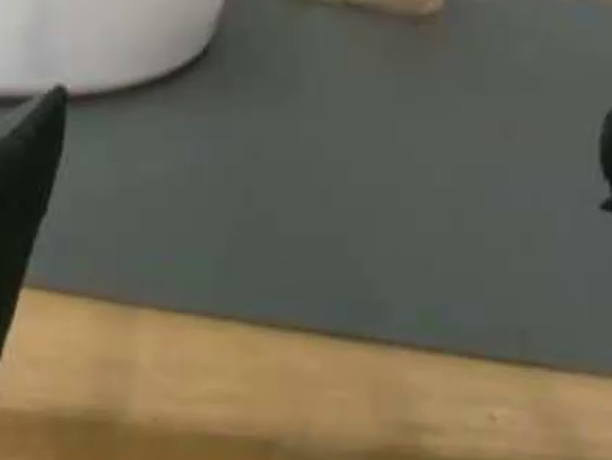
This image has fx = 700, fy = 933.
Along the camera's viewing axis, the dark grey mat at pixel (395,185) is 24.4 cm out.
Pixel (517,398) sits 18.1 cm from the camera.
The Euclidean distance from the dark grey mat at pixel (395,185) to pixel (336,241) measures 4.2 cm.
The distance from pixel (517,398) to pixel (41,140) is 12.4 cm.
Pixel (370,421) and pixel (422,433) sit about 1.2 cm from each other.
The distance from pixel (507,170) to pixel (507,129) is 3.6 cm.
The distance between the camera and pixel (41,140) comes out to 12.0 cm.
